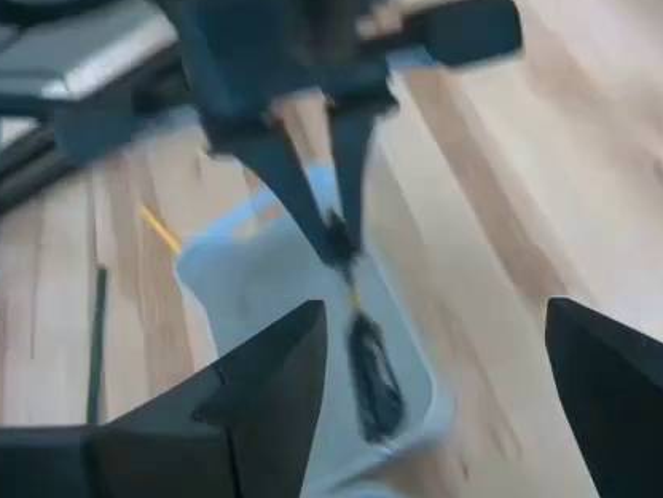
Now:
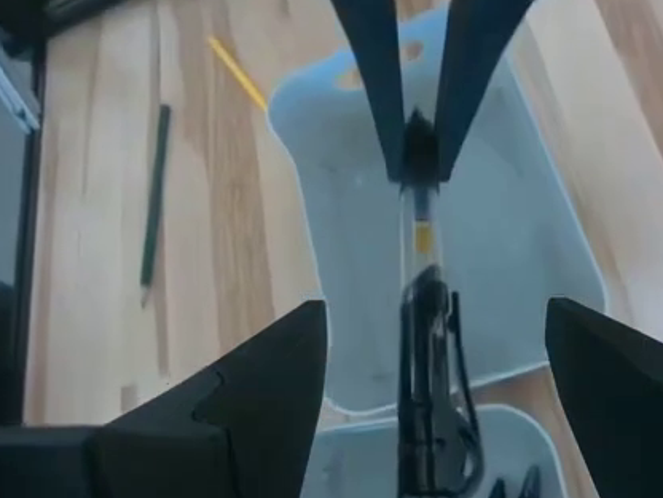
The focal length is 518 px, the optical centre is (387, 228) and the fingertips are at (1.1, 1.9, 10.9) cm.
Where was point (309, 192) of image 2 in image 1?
[219, 328]
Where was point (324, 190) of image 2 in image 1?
[231, 318]
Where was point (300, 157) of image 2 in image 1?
[209, 299]
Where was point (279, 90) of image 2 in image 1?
[186, 246]
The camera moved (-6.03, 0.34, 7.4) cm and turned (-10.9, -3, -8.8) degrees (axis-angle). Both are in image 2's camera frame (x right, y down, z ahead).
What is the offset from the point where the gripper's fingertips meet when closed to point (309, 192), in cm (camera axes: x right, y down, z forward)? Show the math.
In image 1: (219, 328)
Lens distortion: small
Corrected for the turn = (219, 328) rotated by (10.9, 3, 8.8) degrees = (245, 204)
Shift in x = 245 − 309 = -64 px
Pixels from centre = 245 − 387 = -142 px
Depth = (focal length × move right − pixels from centre × move ahead) ÷ shift = (518 × (-6.03) − (-142) × 7.4) ÷ (-64) = (-3123.54 − (-1050.8)) ÷ (-64) = -2072.74 ÷ (-64) = 32.4 cm
Right of the camera = (x − centre x) × depth ÷ focal length = (309 − 387) × 32.4 ÷ 518 = -4.9 cm
Down from the camera = (y − centre y) × depth ÷ focal length = (192 − 228) × 32.4 ÷ 518 = -2.3 cm
From the fingertips = (right, down, depth) − fingertips = (-4.9, -2.3, 32.4) − (1.1, 1.9, 10.9) = (-6.0, -4.2, 21.5) cm
If I closed now, would that point be between the fingertips? no
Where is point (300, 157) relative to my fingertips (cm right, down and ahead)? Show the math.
In image 1: (209, 299)
Lens distortion: small
Corrected for the turn = (209, 299) rotated by (10.9, 3, 8.8) degrees = (238, 175)
Shift in x = 238 − 300 = -62 px
Pixels from centre = 238 − 387 = -149 px
Depth = (focal length × move right − pixels from centre × move ahead) ÷ shift = (518 × (-6.03) − (-149) × 7.4) ÷ (-62) = (-3123.54 − (-1102.6)) ÷ (-62) = -2020.94 ÷ (-62) = 32.6 cm
Right of the camera = (x − centre x) × depth ÷ focal length = (300 − 387) × 32.6 ÷ 518 = -5.5 cm
Down from the camera = (y − centre y) × depth ÷ focal length = (157 − 228) × 32.6 ÷ 518 = -4.5 cm
From the fingertips = (right, down, depth) − fingertips = (-5.5, -4.5, 32.6) − (1.1, 1.9, 10.9) = (-6.6, -6.4, 21.7) cm
If I closed now, would that point be between the fingertips? no
